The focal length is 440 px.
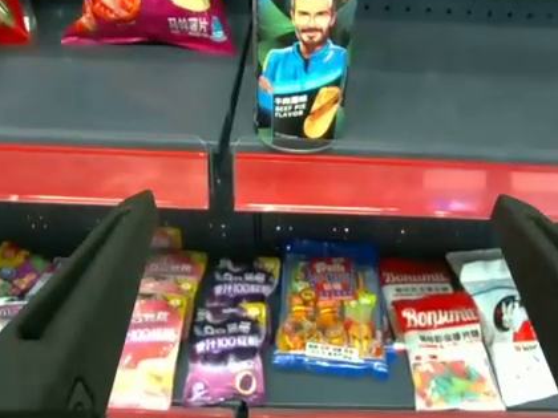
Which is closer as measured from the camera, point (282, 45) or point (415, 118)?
point (282, 45)

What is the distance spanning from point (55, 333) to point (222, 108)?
294 millimetres

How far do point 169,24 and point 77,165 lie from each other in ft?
0.62

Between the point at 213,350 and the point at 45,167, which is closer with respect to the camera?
the point at 45,167

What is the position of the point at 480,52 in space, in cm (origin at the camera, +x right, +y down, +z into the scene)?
(21.7, -16.9, 46.3)

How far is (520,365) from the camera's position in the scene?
23.87 inches

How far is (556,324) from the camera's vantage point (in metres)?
0.10

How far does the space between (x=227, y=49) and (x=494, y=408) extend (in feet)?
1.92

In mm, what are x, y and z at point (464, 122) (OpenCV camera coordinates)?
(147, -68, 340)

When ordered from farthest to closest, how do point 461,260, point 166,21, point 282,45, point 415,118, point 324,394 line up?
1. point 461,260
2. point 324,394
3. point 166,21
4. point 415,118
5. point 282,45

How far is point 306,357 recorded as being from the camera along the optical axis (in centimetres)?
60.1

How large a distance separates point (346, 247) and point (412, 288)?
0.435 ft

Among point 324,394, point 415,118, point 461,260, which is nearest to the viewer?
point 415,118

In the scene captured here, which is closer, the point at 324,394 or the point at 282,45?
the point at 282,45

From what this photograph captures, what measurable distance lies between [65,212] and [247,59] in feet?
1.68

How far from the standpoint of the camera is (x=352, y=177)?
0.995ft

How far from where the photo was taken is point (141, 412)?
582 millimetres

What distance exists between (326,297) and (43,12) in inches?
20.84

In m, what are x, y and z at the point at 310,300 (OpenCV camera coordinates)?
(0.048, 0.145, 0.667)

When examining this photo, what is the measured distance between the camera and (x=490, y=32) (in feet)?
1.68

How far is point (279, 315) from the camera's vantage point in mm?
675

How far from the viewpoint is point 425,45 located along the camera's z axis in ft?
1.55

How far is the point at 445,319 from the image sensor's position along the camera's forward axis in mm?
639
